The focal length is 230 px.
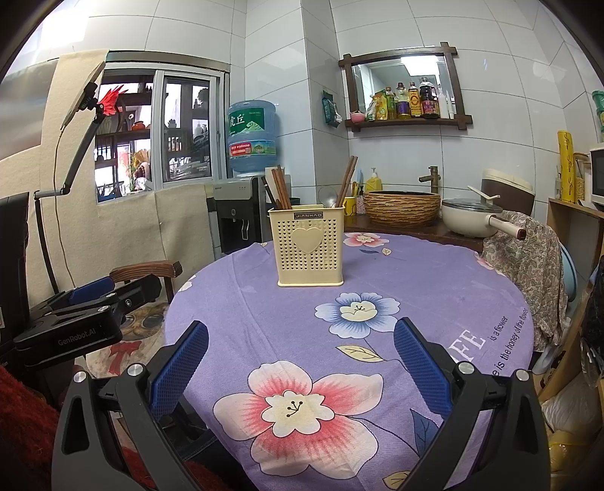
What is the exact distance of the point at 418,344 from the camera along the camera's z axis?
0.281 feet

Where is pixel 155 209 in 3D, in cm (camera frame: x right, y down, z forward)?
(-70.5, -22.0, 94.6)

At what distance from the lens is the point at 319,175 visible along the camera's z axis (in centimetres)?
114.4

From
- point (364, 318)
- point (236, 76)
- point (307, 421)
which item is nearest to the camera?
point (307, 421)

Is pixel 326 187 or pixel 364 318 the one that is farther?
pixel 326 187

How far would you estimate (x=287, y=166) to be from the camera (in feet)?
3.922

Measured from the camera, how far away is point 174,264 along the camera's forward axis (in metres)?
0.599

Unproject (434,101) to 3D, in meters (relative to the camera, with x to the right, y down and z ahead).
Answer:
(0.691, -0.798, 0.863)

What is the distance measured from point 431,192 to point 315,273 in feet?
3.456

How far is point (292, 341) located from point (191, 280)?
339 mm

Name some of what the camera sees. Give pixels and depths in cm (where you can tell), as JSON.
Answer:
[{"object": "cream pot", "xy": [476, 221], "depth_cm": 66.5}, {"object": "cloth-draped chair", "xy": [525, 261]}, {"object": "woven basket", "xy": [402, 208], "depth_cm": 88.1}, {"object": "metal spoon", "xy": [327, 196]}, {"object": "cream perforated utensil holder", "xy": [310, 246], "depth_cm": 43.5}]

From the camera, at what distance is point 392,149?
1.195 m

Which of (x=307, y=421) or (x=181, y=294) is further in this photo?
(x=181, y=294)

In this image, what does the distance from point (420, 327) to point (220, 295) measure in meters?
0.364

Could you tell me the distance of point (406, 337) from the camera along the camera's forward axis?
3.81 inches

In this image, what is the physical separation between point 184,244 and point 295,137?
80.6 cm

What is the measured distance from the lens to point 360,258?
0.599 m

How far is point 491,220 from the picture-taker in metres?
0.610
